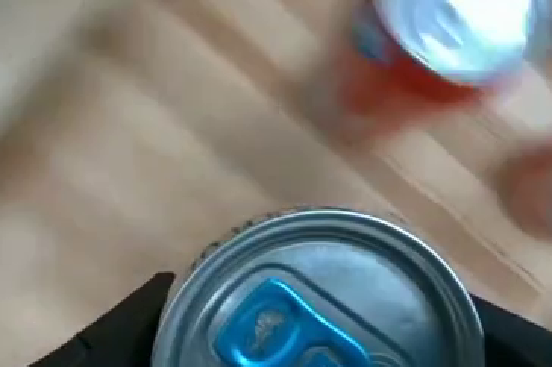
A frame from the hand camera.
<question>from the fingertips, is the can at [317, 363] under 7.9 cm away
Write 1 for yes and 0 for no.</question>
<answer>1</answer>
